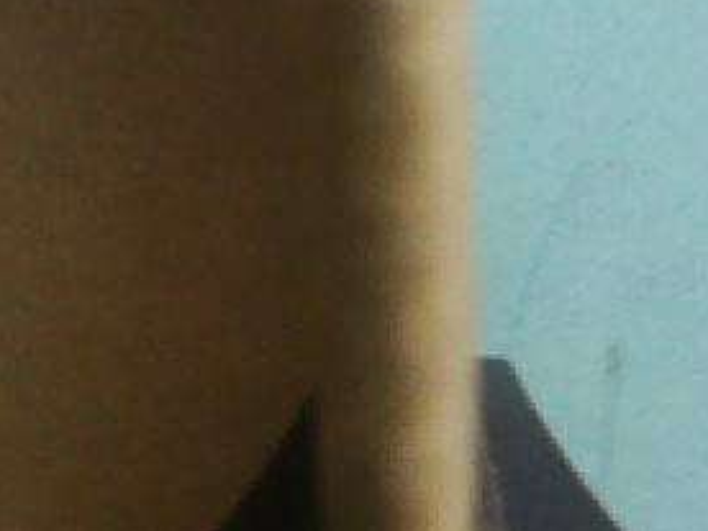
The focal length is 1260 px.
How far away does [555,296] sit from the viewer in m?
0.366

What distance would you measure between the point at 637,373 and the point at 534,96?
0.281ft

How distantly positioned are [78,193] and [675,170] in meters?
0.237

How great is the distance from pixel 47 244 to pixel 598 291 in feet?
0.713

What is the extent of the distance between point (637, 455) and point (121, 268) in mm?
218

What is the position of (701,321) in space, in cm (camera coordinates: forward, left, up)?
(37.0, -10.1, -1.6)

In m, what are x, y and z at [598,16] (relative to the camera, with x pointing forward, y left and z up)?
(0.379, -0.075, 0.076)

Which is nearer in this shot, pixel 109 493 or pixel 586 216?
pixel 109 493

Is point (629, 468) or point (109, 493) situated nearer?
point (109, 493)

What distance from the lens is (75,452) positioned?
0.629 ft

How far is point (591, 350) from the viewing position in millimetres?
365

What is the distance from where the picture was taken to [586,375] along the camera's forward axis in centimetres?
36.4

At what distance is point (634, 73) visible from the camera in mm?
378

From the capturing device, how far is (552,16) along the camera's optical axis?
0.377 metres

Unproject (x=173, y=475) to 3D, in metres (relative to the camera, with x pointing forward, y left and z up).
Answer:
(0.191, 0.026, -0.030)

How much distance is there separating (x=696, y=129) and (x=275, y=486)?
307 mm

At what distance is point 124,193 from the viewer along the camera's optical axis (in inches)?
7.11

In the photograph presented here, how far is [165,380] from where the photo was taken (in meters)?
0.188

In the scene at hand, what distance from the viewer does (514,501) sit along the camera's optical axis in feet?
0.307

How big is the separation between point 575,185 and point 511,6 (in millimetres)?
58
